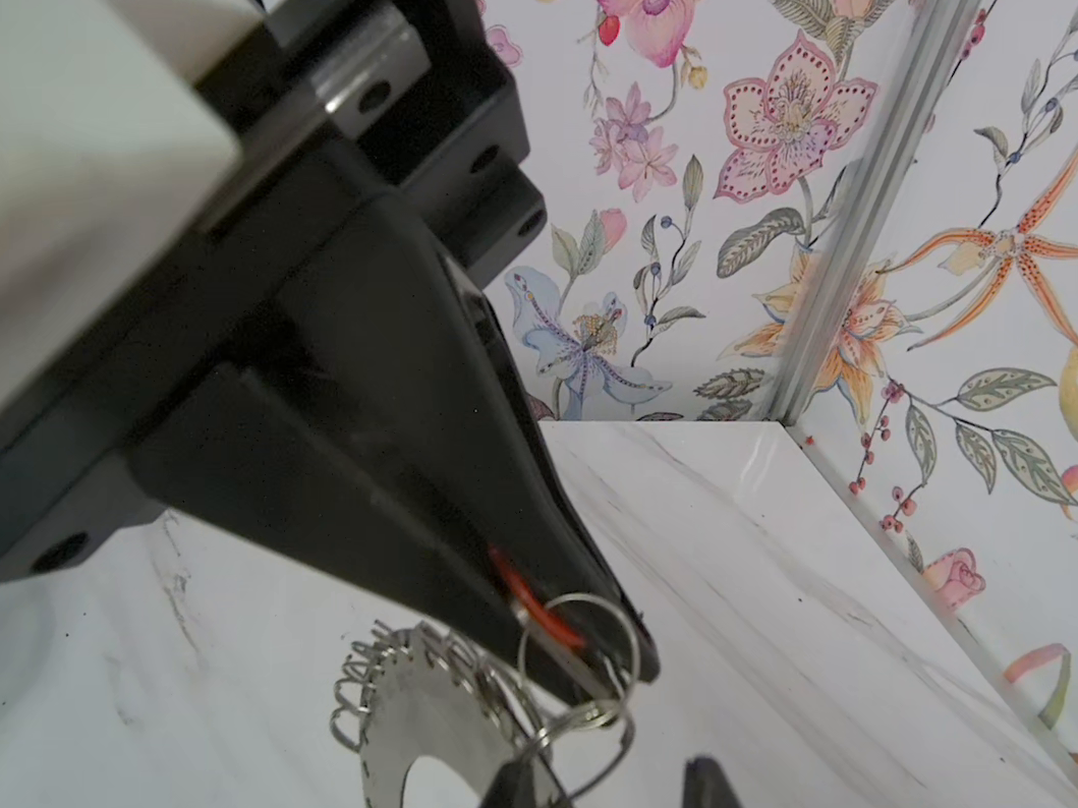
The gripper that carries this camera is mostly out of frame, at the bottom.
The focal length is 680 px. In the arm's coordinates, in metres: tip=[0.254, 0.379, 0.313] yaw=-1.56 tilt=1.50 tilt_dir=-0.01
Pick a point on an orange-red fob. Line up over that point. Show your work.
Orange-red fob: at (556, 627)
Going straight down, the gripper lands: below the picture
Offset right in the picture ≈ -0.009 m
Offset up in the picture ≈ 0.018 m
Picture right, in the arm's axes = (cos(yaw), sin(yaw)) = (cos(-1.56), sin(-1.56)) = (0.011, -1.000)
Picture up, in the arm's axes = (-sin(yaw), cos(yaw)) = (1.000, 0.011)
Move = offset right * picture right + offset up * picture up = -0.009 * (0.011, -1.000) + 0.018 * (1.000, 0.011) = (0.018, 0.009) m
Goal = tip + move = (0.254, 0.379) + (0.018, 0.009) = (0.272, 0.388) m
Distance to move = sqrt(0.018^2 + 0.009^2) = 0.02012 m
Lined up to begin with (within 0.02 m)? 0.02012 >= 0.02, so no
